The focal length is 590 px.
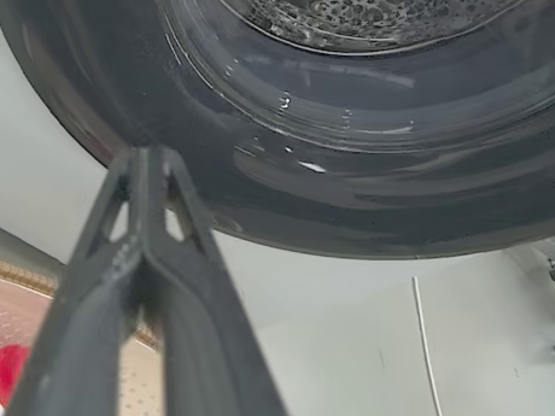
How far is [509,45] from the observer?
0.46m

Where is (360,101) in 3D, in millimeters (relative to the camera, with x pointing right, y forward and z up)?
(60, 463, 80)

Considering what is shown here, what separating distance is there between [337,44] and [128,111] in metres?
0.16

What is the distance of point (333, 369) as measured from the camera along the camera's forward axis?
1.10m

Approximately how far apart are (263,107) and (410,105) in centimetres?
10.7

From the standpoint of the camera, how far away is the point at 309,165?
485 millimetres

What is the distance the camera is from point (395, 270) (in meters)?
0.63

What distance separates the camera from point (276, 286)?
66.8 cm

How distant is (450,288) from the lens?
175.6 cm

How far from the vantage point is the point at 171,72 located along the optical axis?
1.389ft

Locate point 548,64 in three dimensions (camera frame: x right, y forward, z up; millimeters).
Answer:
(184, 449, 100)

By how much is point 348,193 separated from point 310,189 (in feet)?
0.10

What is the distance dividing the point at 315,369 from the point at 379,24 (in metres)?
0.72

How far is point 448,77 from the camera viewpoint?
1.523 feet

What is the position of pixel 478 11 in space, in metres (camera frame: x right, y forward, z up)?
(0.140, 0.446, 0.140)

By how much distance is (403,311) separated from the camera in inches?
56.88

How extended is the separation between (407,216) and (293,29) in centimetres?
17.6
